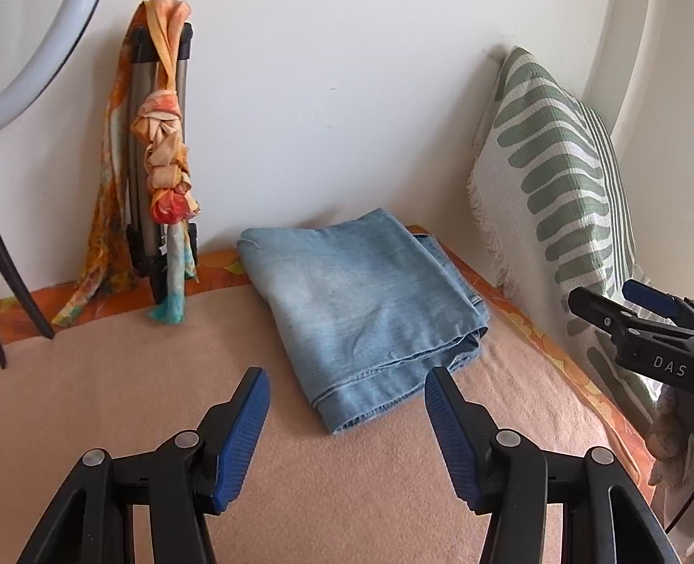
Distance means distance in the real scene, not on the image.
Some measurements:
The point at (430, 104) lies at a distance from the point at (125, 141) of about 18 inches.
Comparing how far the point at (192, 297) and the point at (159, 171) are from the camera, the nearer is the point at (159, 171).
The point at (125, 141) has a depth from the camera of 10 inches.
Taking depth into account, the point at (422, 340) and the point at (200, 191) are 13 inches apart.
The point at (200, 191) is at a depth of 15 inches.
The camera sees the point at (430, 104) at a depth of 19 inches.
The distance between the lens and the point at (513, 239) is 21 inches.
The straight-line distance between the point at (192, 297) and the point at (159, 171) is 7 inches.
